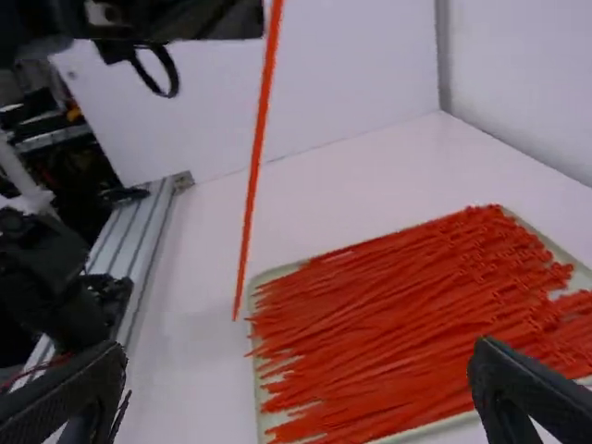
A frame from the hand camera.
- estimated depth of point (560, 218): 19 inches
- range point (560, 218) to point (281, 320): 15 inches
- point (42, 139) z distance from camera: 59 inches
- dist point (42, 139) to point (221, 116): 45 inches
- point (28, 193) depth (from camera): 39 inches
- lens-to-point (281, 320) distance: 17 inches
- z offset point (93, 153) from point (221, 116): 32 inches
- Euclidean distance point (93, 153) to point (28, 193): 27 inches
